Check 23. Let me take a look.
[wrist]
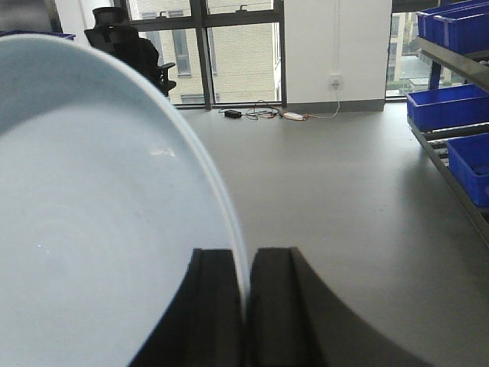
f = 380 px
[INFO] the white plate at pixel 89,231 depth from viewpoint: 164 millimeters
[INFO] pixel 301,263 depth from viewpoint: 103 millimeters
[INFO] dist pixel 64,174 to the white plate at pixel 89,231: 27 millimeters
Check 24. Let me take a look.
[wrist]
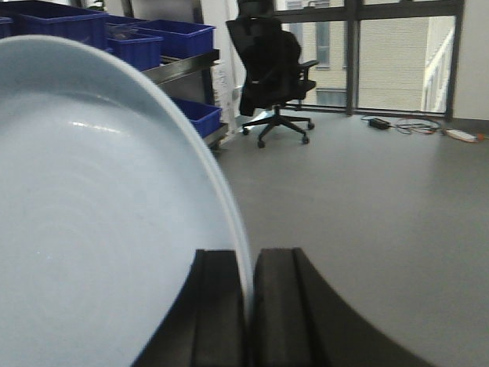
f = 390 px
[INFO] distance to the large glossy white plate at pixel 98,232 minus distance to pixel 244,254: 49 millimeters
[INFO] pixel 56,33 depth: 1543 millimeters
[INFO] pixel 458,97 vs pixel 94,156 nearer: Pixel 94,156
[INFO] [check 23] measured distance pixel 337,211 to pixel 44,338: 1962 millimeters
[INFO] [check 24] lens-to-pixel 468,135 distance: 2767 millimeters
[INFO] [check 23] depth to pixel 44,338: 161 millimeters
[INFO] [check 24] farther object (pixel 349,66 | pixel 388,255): Pixel 349,66
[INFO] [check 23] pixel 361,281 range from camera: 1549 millimeters
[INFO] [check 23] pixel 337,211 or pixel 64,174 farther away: Pixel 337,211
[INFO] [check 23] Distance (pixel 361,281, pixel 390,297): 121 millimeters
